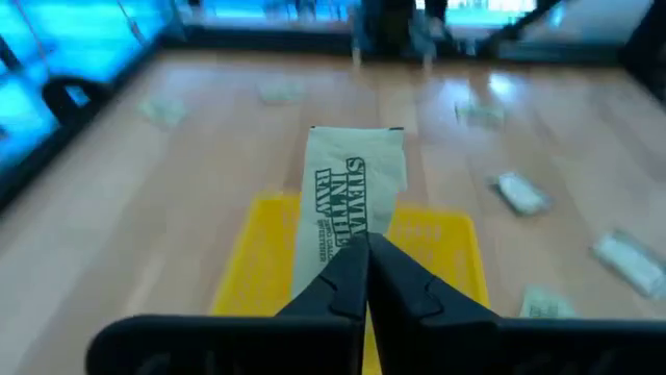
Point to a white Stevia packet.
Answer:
(352, 172)

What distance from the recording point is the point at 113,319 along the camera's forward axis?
23.8 cm

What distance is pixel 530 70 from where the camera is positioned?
1.610 ft

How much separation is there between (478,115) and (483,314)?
1.305ft

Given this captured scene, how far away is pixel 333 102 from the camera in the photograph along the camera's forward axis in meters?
0.434

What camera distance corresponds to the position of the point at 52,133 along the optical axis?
371mm

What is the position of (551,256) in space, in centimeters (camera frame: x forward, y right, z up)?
(27.2, 17.5, -5.4)

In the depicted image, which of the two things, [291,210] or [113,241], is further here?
[113,241]

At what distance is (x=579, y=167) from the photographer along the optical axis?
0.345m

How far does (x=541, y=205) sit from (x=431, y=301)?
299mm

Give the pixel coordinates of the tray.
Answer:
(447, 245)

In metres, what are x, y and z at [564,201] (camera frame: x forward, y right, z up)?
(0.313, 0.214, -0.010)

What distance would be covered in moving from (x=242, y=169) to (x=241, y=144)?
0.140 ft

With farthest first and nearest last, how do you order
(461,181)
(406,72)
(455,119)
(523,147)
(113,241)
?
(406,72) > (455,119) > (523,147) > (461,181) > (113,241)

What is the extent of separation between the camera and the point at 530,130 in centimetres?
39.0

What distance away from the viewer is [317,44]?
52.1 cm

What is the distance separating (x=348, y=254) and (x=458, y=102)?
400mm

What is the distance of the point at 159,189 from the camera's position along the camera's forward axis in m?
0.329

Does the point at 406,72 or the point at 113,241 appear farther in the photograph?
the point at 406,72
